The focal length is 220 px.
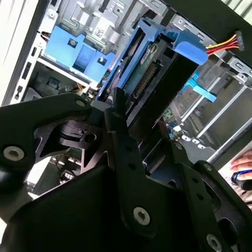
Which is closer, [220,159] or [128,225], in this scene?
[128,225]

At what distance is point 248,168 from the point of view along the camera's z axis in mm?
555

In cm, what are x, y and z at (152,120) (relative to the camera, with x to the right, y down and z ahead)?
(1.7, -0.4, 13.7)

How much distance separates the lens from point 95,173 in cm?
8.1

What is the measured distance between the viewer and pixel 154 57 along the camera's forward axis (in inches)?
5.06

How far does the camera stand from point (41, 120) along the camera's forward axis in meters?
0.085

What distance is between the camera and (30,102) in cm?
9.1

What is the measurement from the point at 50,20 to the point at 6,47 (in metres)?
0.069

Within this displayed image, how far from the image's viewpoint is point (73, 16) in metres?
0.258

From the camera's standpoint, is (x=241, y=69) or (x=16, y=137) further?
(x=241, y=69)

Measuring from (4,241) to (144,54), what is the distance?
0.130 m

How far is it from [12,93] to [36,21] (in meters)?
0.108

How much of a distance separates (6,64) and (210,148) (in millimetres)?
343

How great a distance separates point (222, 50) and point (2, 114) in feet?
0.912

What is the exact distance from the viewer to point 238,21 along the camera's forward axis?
257 mm

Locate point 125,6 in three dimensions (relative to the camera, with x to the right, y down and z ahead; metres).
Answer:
(0.000, -0.142, 0.256)

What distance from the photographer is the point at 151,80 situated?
0.424 feet

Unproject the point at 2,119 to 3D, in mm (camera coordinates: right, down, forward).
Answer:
(-44, -2, 76)

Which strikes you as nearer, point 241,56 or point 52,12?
point 52,12

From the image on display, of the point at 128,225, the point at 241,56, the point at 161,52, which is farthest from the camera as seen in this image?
the point at 241,56

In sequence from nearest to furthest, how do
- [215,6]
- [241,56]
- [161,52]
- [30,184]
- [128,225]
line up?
[128,225], [161,52], [215,6], [241,56], [30,184]

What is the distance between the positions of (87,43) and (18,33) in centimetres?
8.5

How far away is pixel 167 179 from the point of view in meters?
0.109
